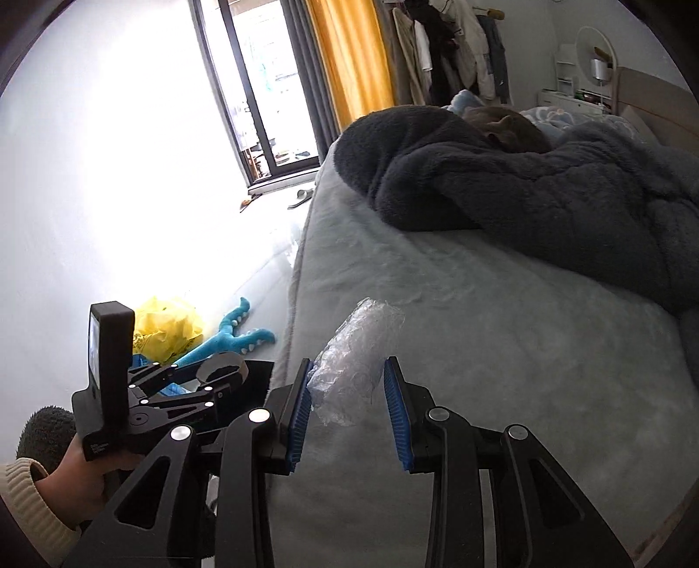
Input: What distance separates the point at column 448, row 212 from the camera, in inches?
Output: 13.5 inches, roughly.
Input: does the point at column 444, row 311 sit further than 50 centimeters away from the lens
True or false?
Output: false
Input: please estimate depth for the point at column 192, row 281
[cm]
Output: Close to 131.8 centimeters.
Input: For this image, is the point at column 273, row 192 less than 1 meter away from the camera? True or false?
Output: false
